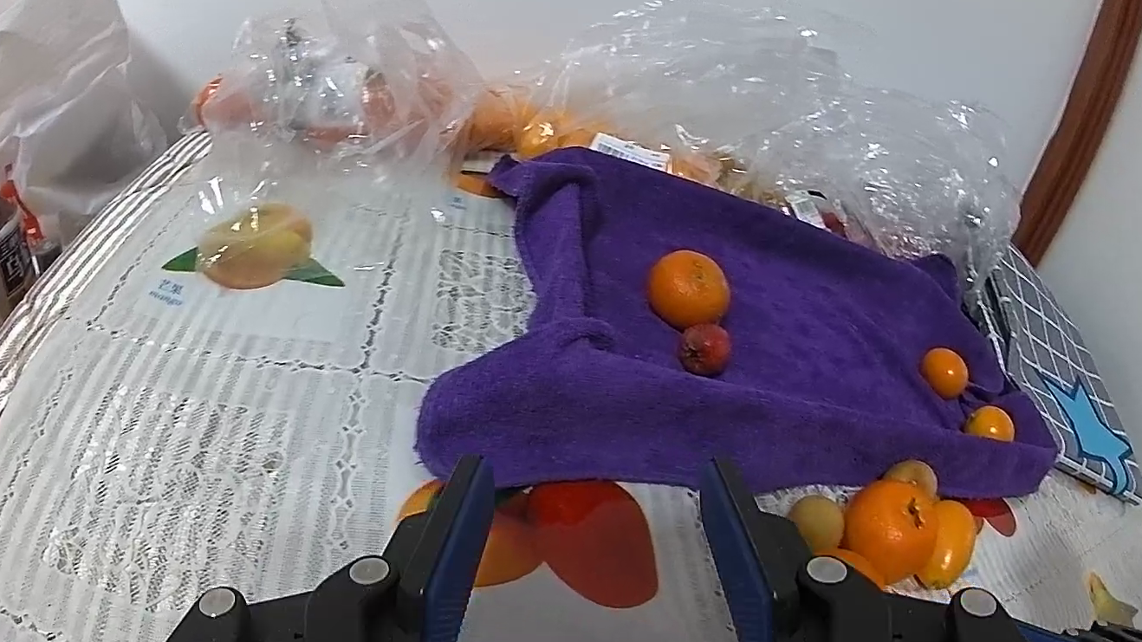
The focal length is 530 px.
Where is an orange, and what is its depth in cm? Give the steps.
Pixel: (690, 292)
Edge pixels: (648, 297), (725, 279)
Span in pixels = sqrt((725 - 648)**2 + (297 - 279)**2) = 79 px
Physical span ~ 3.9 cm
Depth = focal length * physical span / span in pixels = 530 * 3.9 / 79 = 26.2 cm
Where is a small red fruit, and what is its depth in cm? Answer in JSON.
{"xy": [704, 351], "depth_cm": 23.1}
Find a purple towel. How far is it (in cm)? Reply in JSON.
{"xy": [607, 410], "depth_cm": 17.3}
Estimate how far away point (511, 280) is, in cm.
26.0
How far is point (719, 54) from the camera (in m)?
0.404
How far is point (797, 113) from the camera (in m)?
0.424
